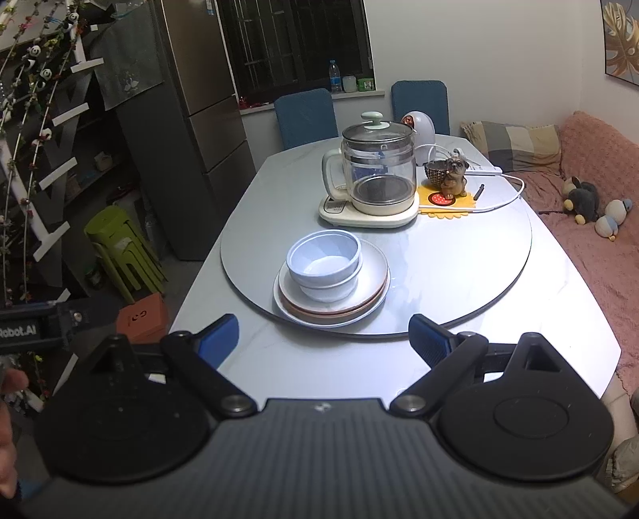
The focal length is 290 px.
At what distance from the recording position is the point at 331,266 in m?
0.521

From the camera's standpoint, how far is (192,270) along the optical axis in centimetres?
195.8

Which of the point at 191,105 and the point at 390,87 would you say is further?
the point at 390,87

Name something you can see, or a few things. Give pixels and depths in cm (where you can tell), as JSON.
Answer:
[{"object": "round turntable", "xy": [459, 280], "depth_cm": 49.7}, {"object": "glass kettle", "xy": [378, 168]}]

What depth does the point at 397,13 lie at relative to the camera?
1.367 m

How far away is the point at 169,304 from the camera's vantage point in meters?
1.712

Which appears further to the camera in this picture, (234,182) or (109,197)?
(109,197)

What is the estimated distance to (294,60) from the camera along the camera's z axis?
1695mm

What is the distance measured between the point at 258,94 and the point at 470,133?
1.455 m

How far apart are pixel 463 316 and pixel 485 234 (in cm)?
24.0

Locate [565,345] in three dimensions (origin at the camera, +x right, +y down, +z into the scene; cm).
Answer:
(40.6, 17.0, 35.2)

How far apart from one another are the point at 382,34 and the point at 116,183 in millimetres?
2484

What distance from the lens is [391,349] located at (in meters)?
0.433

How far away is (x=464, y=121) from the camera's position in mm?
1714

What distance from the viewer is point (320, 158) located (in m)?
1.103

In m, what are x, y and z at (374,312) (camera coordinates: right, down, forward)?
(0.084, 0.112, 0.475)

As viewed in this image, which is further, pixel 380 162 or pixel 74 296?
pixel 74 296

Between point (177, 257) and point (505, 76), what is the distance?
2665 millimetres
